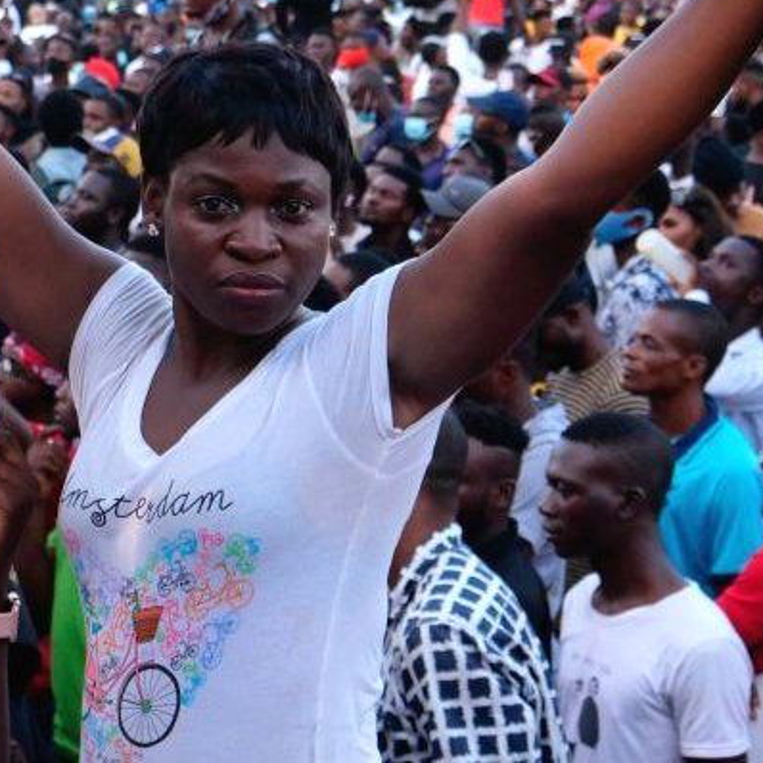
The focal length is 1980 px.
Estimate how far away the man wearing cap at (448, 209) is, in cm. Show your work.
Endpoints: (416, 253), (488, 181)
Actual span ≈ 36.0 cm
Apparent span = √((488 − 416)² + (253 − 181)²) = 102 px
Depth = focal length × actual span ÷ apparent span = 1980 × 36.0 ÷ 102 = 698.8 cm
